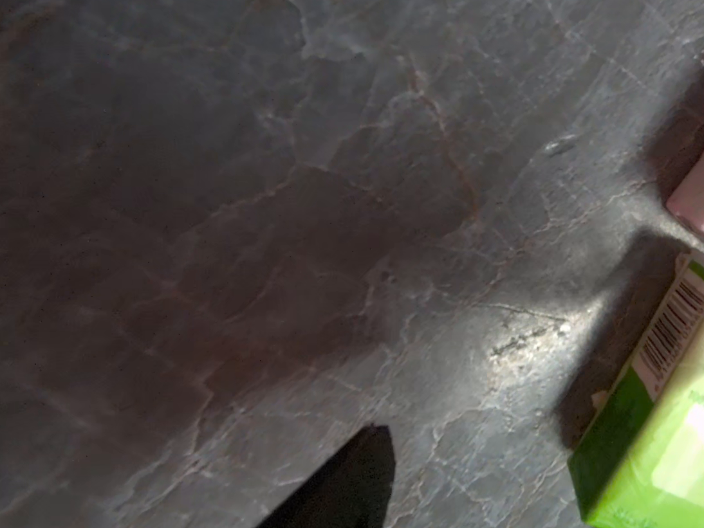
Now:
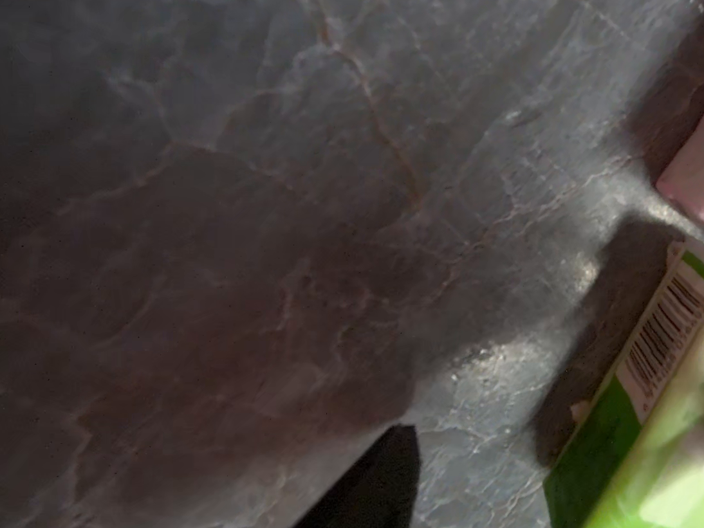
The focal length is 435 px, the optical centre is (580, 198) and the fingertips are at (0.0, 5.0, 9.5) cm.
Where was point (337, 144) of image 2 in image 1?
[416, 167]
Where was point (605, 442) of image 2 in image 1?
[622, 419]
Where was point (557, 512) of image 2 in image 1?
[581, 483]
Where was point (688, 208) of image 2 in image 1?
[692, 222]
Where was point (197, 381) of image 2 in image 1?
[295, 354]
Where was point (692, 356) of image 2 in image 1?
[696, 344]
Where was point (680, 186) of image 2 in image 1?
[686, 205]
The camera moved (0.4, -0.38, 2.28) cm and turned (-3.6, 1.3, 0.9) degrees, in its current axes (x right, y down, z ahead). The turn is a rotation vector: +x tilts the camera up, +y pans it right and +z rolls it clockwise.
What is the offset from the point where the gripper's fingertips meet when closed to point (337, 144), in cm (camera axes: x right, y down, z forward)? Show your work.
Same point in image 1: (416, 167)
Lens distortion: small
Corrected for the turn = (416, 167) rotated by (3.6, -1.3, -0.9) degrees = (403, 142)
Parallax in x = 403 − 337 = 66 px
Pixels from centre = 403 − 580 = -177 px
Depth = (focal length × move right − pixels from centre × move ahead) / parallax = (435 × 0.4 − (-177) × 2.28) / 66 = (174 − (-403.56)) / 66 = 577.56 / 66 = 8.8 cm
Right of the camera = (x − centre x) × depth / focal length = (337 − 580) × 8.8 / 435 = -4.9 cm
Down from the camera = (y − centre y) × depth / focal length = (144 − 198) × 8.8 / 435 = -1.1 cm
From the fingertips = (right, down, depth) − fingertips = (-4.9, -1.1, 8.8) − (0.0, 5.0, 9.5) = (-4.9, -6.1, -0.7) cm
Would the fingertips close on that exact spot? no
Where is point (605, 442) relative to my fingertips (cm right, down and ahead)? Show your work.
Same point in image 1: (622, 419)
Lens distortion: small
Corrected for the turn = (622, 419) rotated by (3.6, -1.3, -0.9) degrees = (614, 385)
Parallax in y = 385 − 442 = -57 px
Pixels from centre = 385 − 198 = 187 px
Depth = (focal length × move down − pixels from centre × move ahead) / parallax = (435 × (-0.38) − 187 × 2.28) / (-57) = (-165.3 − 426.36) / (-57) = -591.66 / (-57) = 10.4 cm
Right of the camera ≈ 0.6 cm
Down from the camera ≈ 5.5 cm
From the fingertips = (right, down, depth) − fingertips = (0.6, 5.5, 10.4) − (0.0, 5.0, 9.5) = (0.6, 0.5, 0.9) cm
Would the fingertips close on that exact spot? maybe
